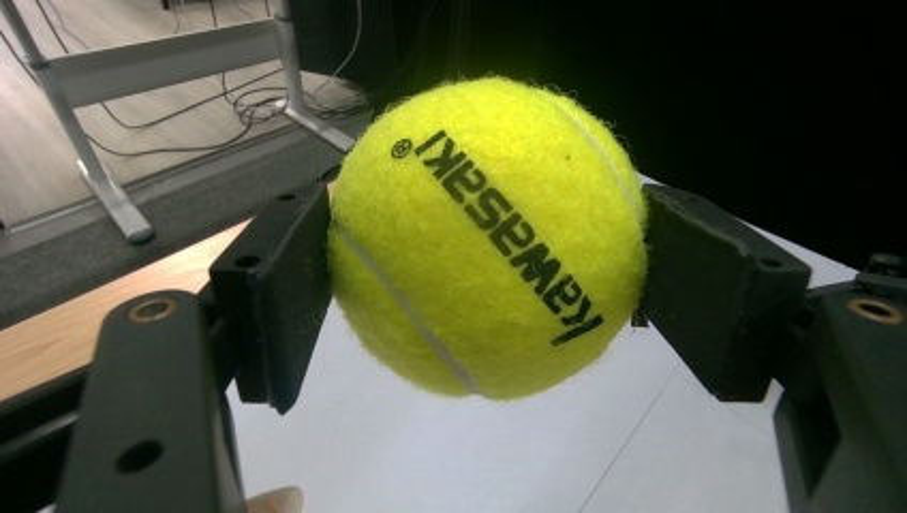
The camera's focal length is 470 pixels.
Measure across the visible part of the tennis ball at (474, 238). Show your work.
True span ≈ 6.7 cm
Endpoints: (330, 238), (642, 238)
Apparent span = 642 − 330 = 312 px
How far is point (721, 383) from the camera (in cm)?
8.4
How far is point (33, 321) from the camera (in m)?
0.372
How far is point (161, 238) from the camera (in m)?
1.407
